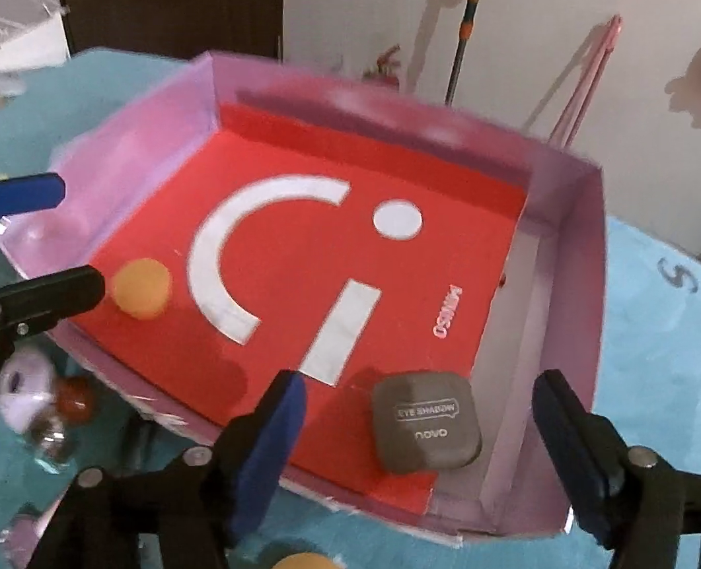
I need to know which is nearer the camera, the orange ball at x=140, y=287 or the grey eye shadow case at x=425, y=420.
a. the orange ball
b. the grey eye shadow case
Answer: b. the grey eye shadow case
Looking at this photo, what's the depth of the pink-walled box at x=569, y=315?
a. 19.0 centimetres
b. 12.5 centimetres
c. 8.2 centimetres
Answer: a. 19.0 centimetres
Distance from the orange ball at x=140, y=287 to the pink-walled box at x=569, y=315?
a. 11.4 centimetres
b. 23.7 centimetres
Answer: b. 23.7 centimetres
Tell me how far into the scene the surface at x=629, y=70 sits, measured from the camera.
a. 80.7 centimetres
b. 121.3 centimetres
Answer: a. 80.7 centimetres
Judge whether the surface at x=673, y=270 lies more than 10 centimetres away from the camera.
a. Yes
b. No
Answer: a. Yes
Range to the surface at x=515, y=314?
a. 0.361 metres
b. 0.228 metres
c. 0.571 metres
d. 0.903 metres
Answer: b. 0.228 metres
